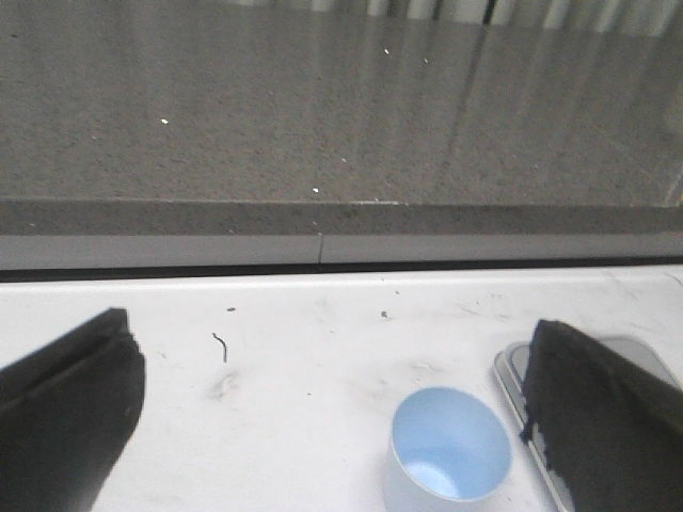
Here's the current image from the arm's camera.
From the camera, how far is the cup at (448, 451)? Answer in a sentence. The cup at (448, 451) appears at a camera distance of 37.8cm.
Point (129, 308) or point (139, 79), farther from camera? Answer in a sentence. Of point (129, 308) and point (139, 79), the camera is farther from point (139, 79).
Point (304, 177): less than 20cm from camera? No
Report the depth value at point (93, 282). Answer in a sentence. The distance between the lens and point (93, 282) is 50.2cm.
i need the depth for point (407, 376)
Answer in a sentence. The estimated depth of point (407, 376) from the camera is 45.7cm.
Need to know the nearer one: point (67, 218) or point (433, 108). Answer in a sentence. Of point (67, 218) and point (433, 108), the camera is closer to point (67, 218).
What's the straight distance from point (129, 308) over to the cup at (448, 451)? Answer in a sentence. From point (129, 308) to the cup at (448, 451) it is 30.3cm.
how far point (139, 79) from point (304, 177)
Answer in a sentence. The estimated distance from point (304, 177) to point (139, 79) is 28.7cm.
